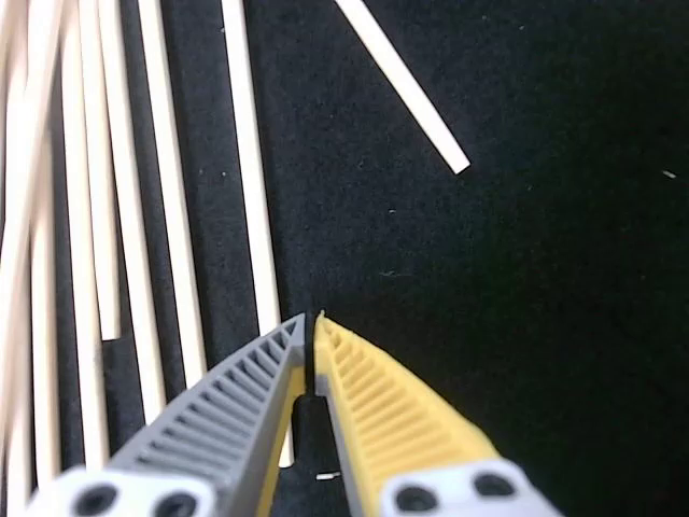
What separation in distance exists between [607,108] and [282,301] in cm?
10.7

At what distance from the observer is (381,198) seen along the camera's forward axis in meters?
0.141

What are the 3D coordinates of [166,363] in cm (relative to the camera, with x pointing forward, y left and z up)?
(14.7, 5.0, -3.3)

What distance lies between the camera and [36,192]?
14.9cm

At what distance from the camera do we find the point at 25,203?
0.147 metres

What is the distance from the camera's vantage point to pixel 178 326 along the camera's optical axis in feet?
0.479

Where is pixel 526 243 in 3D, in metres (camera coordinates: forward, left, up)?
(0.137, -0.054, 0.002)

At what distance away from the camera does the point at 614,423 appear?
13.4 cm

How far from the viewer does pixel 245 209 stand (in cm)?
14.4

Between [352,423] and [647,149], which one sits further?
[647,149]

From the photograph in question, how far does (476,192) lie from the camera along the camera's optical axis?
0.139 metres

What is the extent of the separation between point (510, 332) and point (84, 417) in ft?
0.414

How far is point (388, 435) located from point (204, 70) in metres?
0.116

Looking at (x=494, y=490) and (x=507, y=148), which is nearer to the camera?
(x=494, y=490)

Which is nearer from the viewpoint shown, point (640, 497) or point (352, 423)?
point (352, 423)

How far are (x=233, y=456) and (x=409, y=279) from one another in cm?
7.5

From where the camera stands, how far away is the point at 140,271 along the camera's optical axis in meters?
0.145

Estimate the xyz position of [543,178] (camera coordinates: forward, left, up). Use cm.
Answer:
(13.8, -5.9, 2.1)

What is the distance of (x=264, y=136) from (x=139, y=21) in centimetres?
5.3

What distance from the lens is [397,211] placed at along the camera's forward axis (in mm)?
141
